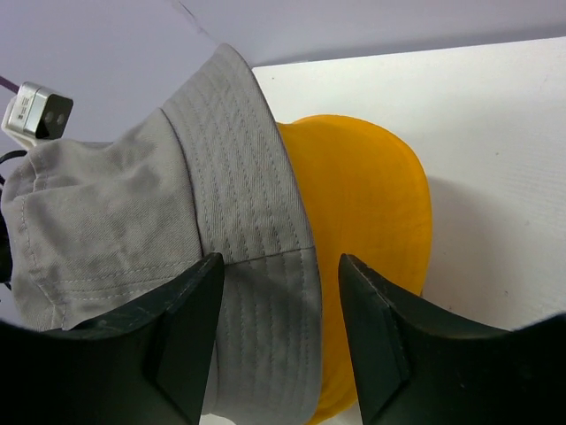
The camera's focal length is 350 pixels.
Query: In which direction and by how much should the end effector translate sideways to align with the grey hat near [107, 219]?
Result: The left-right offset of the grey hat with respect to the end effector is 7.6 cm to the left.
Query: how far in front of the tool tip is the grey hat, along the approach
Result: In the pointing direction, the distance still to close between the jaws and the grey hat is 1.6 cm.
